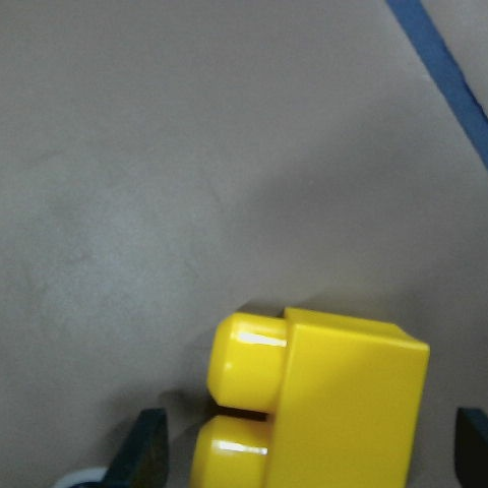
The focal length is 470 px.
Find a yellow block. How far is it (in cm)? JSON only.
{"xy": [338, 380], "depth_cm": 12.4}
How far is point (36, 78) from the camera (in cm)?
14.5
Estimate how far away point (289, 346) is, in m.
0.12
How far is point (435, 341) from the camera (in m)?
0.16
